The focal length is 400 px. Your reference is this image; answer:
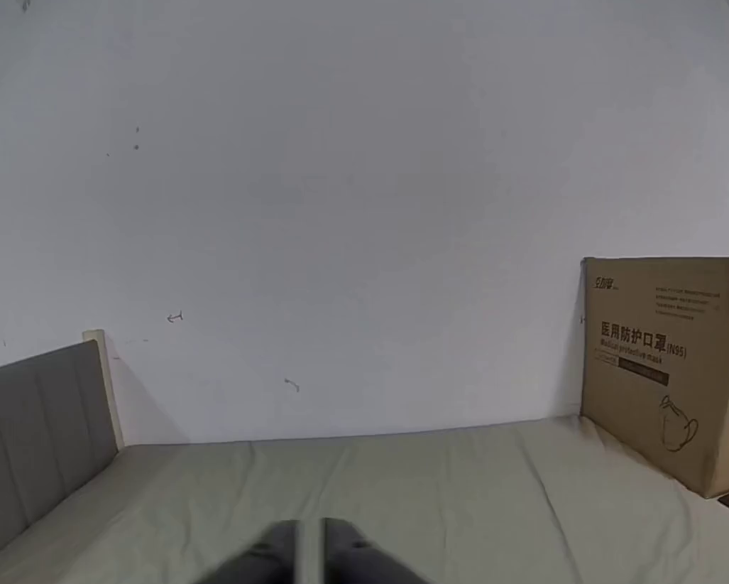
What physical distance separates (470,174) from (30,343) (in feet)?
4.966

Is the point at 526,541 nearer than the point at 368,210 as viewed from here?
Yes

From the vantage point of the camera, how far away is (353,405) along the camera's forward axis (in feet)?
3.720

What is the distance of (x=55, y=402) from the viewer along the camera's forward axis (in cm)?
76.1

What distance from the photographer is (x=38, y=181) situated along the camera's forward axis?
102.7cm

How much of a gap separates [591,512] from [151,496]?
94.0 cm

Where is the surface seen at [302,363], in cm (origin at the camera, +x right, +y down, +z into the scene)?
(-17.6, 20.1, 112.0)

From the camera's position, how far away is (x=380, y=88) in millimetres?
1107

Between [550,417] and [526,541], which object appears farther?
[550,417]

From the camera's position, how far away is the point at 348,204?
1117 millimetres

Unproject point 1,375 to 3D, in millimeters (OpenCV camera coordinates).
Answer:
(-758, 146, 599)

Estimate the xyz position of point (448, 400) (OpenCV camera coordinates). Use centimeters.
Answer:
(25.3, 31.3, 115.6)

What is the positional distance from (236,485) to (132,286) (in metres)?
0.671

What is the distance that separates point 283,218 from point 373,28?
665 millimetres

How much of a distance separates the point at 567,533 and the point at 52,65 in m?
1.957

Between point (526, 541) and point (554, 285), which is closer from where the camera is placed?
point (526, 541)

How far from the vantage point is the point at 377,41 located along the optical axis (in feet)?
3.603

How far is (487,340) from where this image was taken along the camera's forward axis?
1161 millimetres

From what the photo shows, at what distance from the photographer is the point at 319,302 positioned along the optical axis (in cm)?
111.9

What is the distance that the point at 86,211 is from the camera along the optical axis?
41.34 inches

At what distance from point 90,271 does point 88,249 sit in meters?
0.073
